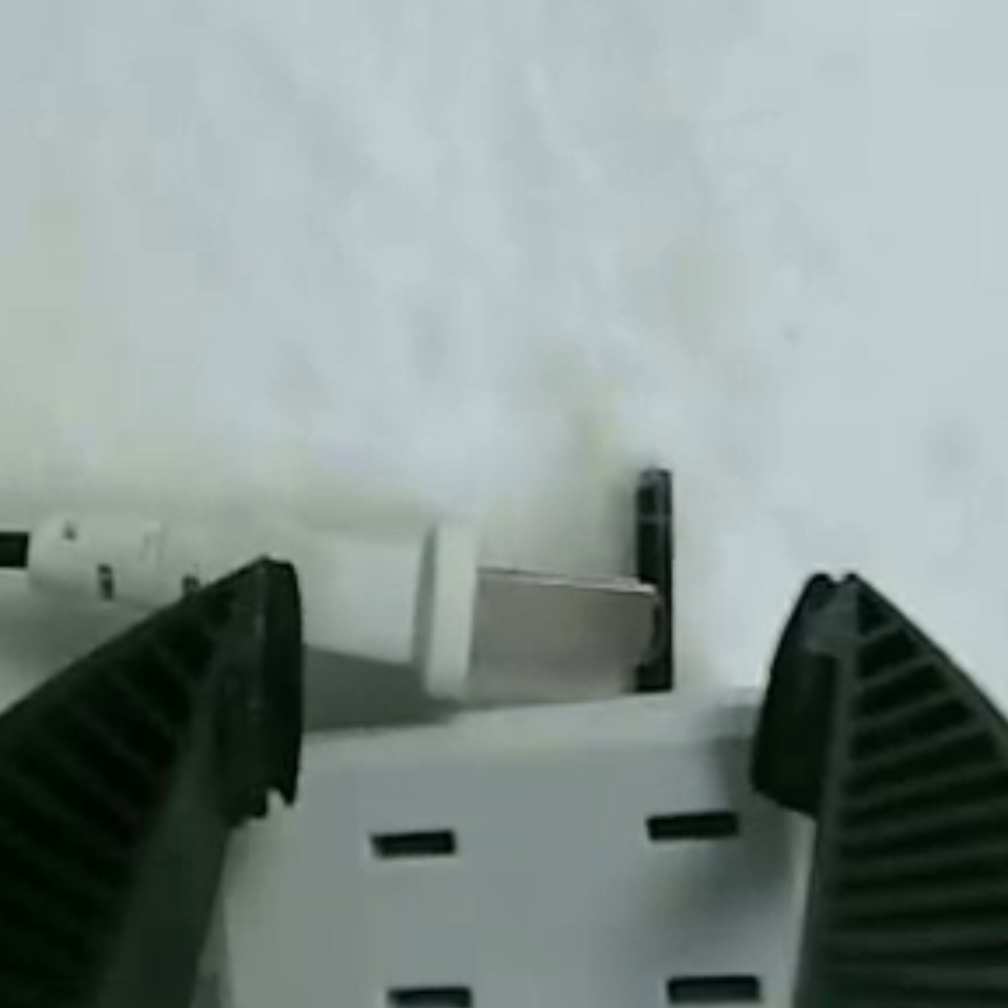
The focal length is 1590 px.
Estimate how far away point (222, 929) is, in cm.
13.1
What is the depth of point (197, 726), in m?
0.113
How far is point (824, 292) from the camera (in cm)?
14.4
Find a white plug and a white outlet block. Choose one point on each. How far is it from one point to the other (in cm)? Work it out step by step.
White plug: pixel (414, 603), depth ~ 13.4 cm
White outlet block: pixel (530, 901), depth ~ 12.5 cm
Difference in the image plane ~ 2.4 cm
Depth difference = 13.4 - 12.5 = 0.9 cm
Distance = sqrt(difference in the image plane**2 + depth difference**2) = sqrt(2.4**2 + 0.9**2) = 2.6 cm
